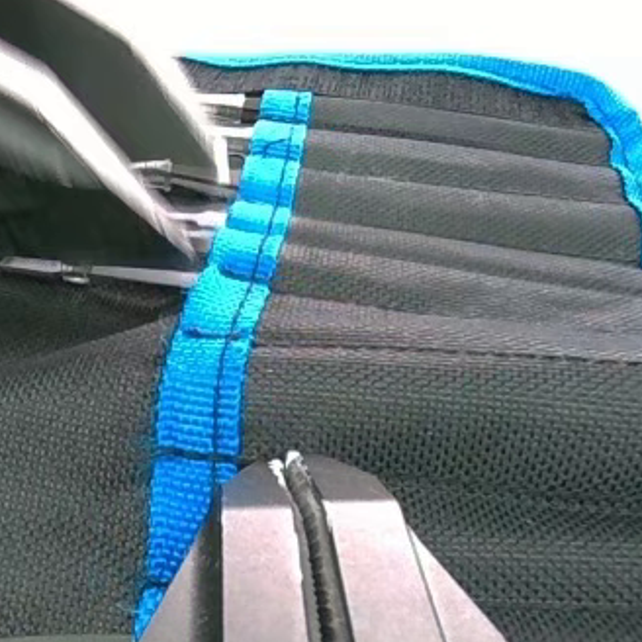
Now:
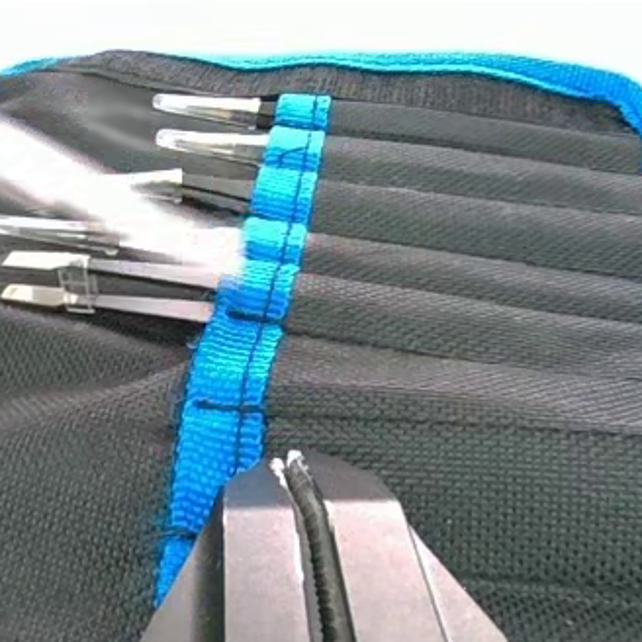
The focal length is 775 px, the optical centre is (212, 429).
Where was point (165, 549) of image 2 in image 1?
[155, 468]
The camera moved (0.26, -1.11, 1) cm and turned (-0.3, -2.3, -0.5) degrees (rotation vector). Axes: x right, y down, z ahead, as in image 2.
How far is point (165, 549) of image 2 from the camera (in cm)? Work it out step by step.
Same point in image 1: (155, 468)
Lens distortion: small
Corrected for the turn = (155, 468) rotated by (0.3, 2.3, 0.5) degrees = (186, 463)
Parallax in y = 463 - 549 = -86 px
Pixels from centre = 463 - 429 = 34 px
Depth = (focal length × move down - pixels from centre × move ahead) / parallax = (775 × (-1.11) - 34 × 1) / (-86) = (-860.25 - 34) / (-86) = -894.25 / (-86) = 10.4 cm
